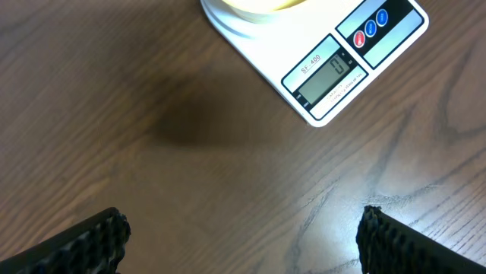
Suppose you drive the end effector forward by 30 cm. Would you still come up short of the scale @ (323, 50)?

No.

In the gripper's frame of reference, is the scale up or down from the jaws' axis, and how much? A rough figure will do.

Up 4 cm.

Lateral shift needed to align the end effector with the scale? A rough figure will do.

Right 8 cm.

